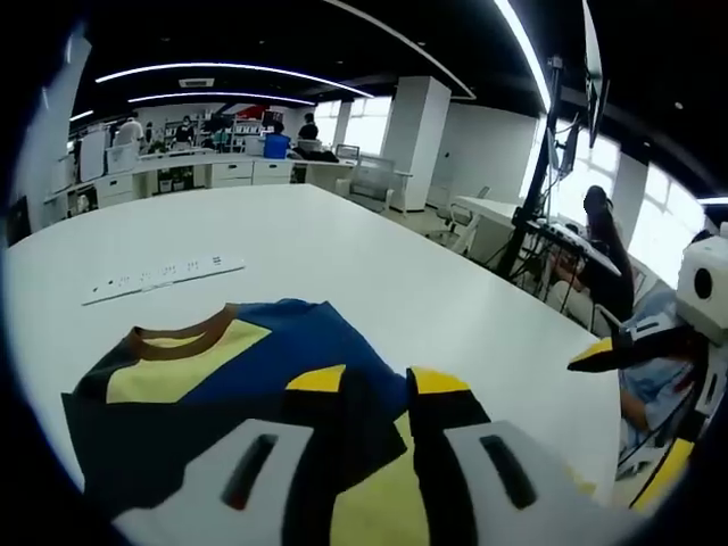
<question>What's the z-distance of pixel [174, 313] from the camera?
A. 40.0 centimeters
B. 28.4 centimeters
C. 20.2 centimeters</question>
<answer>C.</answer>
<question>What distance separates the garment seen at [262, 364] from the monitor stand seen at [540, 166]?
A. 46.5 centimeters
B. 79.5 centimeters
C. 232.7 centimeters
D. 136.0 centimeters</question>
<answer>B.</answer>
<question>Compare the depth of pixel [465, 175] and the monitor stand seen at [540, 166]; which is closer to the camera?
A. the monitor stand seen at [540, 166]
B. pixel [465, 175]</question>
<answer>A.</answer>
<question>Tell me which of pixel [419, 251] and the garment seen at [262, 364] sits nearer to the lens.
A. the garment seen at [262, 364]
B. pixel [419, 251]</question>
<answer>A.</answer>
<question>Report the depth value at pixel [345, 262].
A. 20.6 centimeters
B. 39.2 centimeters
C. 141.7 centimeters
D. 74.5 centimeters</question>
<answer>B.</answer>
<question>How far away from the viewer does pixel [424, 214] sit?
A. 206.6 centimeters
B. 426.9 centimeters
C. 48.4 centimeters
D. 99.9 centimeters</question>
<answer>B.</answer>
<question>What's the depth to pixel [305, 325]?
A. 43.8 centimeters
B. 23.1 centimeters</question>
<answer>B.</answer>
